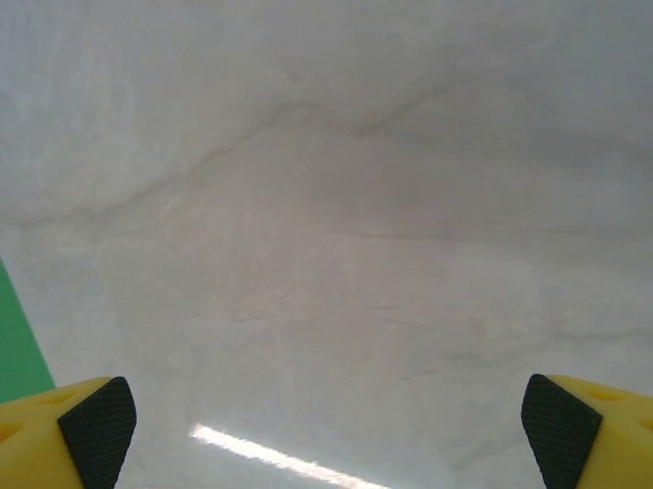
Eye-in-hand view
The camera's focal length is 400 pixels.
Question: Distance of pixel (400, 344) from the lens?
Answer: I'd estimate 0.171 m.

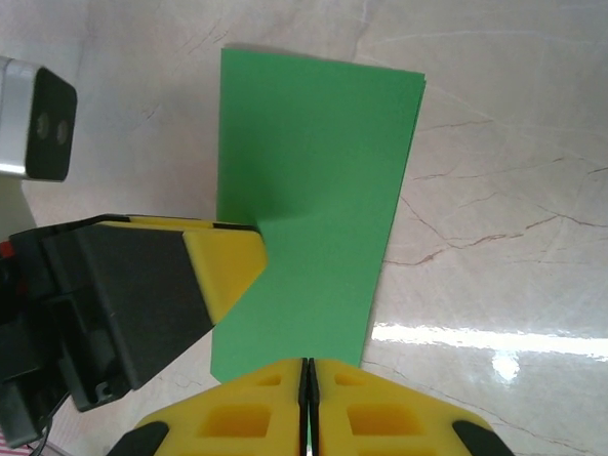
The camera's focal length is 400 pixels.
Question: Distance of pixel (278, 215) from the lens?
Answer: I'd estimate 0.193 m.

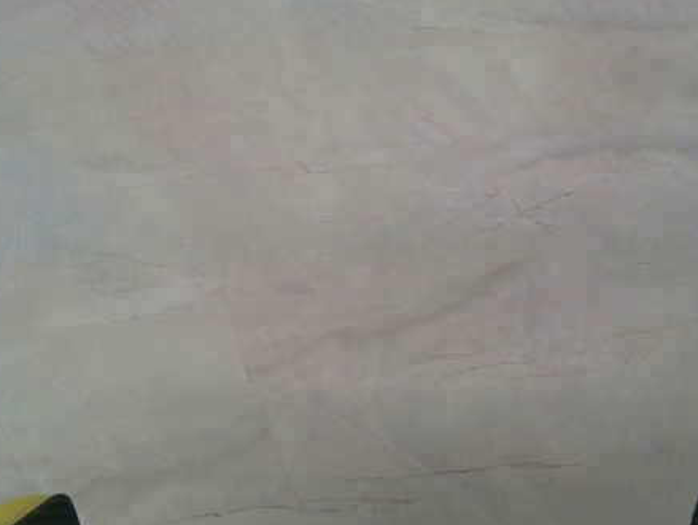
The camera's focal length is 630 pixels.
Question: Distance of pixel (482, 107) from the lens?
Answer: I'd estimate 0.259 m.

